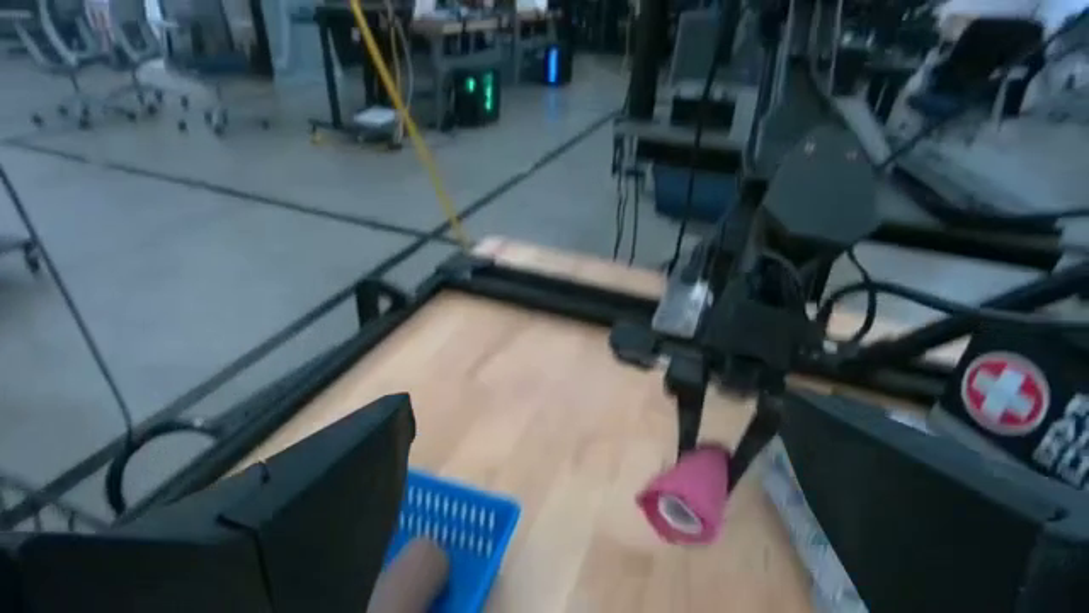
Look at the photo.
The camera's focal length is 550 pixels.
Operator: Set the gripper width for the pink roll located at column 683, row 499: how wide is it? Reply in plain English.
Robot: About 5.4cm.
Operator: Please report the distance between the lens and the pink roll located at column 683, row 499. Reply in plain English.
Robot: Its depth is about 30.5cm.
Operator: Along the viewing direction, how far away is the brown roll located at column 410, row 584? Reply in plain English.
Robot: That's 33.5cm.
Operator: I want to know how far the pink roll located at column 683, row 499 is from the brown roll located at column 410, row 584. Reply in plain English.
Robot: It comes to 17.3cm.
